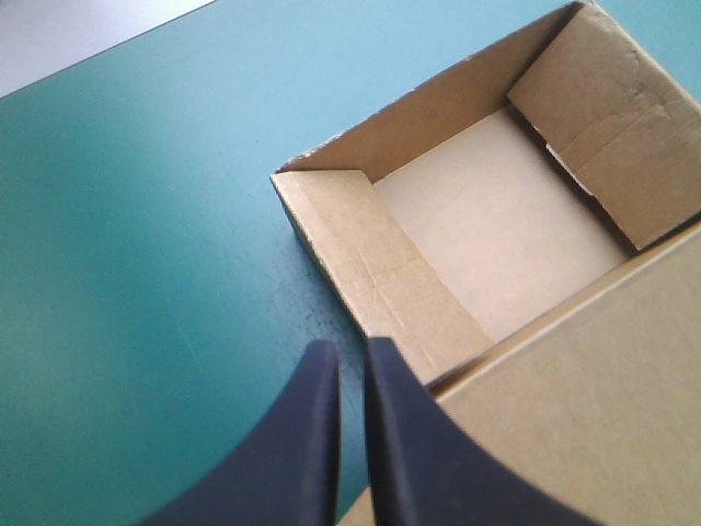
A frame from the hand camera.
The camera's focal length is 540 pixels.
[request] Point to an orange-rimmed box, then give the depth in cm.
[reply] not found
